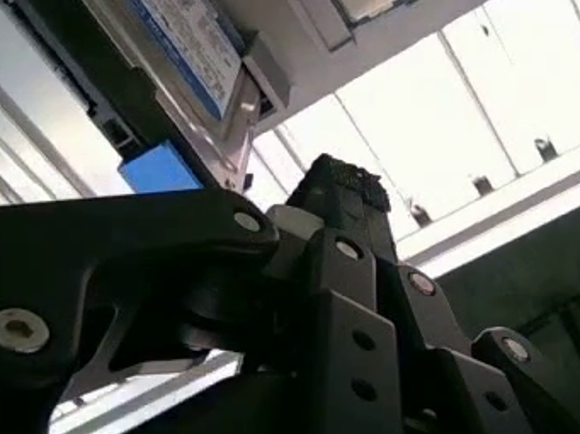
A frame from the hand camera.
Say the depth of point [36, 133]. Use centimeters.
The camera is 38.7 centimeters from point [36, 133].

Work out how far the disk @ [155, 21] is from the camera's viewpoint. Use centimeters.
Depth: 23.9 centimeters.

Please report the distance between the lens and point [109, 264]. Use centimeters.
About 9.0 centimeters from the camera.

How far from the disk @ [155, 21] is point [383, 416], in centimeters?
They're about 19.2 centimeters apart.

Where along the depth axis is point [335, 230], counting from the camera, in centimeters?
About 12.6 centimeters from the camera.

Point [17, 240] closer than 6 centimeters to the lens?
no

